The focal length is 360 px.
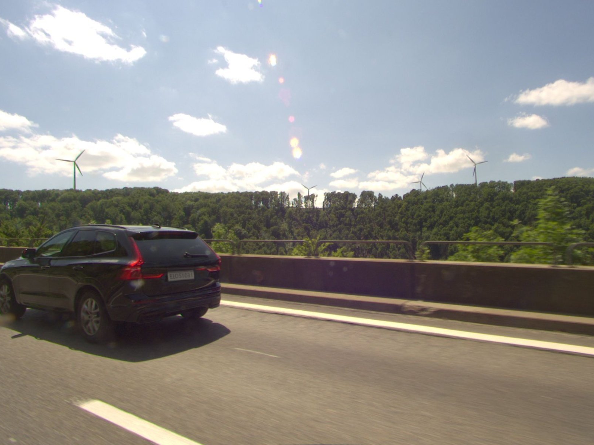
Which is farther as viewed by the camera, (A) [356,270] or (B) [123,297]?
(A) [356,270]

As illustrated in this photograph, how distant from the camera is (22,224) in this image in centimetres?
2944

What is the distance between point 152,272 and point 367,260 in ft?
15.7

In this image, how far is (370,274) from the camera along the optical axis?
7584 millimetres

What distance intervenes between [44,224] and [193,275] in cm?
3187

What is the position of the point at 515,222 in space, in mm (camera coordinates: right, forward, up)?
(9862, 15824, -5)

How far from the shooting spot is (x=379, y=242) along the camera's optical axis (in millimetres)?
7666

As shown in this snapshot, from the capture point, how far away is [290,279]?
876 cm

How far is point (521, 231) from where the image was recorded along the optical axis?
15.5 metres

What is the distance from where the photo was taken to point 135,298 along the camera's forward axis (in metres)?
4.62

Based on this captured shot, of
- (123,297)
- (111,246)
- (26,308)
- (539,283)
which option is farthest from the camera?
(26,308)

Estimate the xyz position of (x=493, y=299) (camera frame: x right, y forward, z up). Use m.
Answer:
(3.48, 6.21, -1.30)

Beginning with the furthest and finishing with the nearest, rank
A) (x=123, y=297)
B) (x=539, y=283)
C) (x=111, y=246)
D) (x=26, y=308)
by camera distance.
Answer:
1. (x=26, y=308)
2. (x=539, y=283)
3. (x=111, y=246)
4. (x=123, y=297)

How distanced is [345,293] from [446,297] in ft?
7.01

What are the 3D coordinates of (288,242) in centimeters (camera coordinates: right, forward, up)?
(-21, 899, -48)

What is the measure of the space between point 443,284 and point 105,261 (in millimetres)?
5654

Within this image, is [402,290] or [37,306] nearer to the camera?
[37,306]

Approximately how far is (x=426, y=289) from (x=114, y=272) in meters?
5.33

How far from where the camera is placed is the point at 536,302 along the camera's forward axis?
5.84 metres

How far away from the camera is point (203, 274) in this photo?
5301mm

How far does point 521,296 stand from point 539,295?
0.86 feet

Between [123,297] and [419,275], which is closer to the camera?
[123,297]

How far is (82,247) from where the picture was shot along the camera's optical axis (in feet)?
18.5
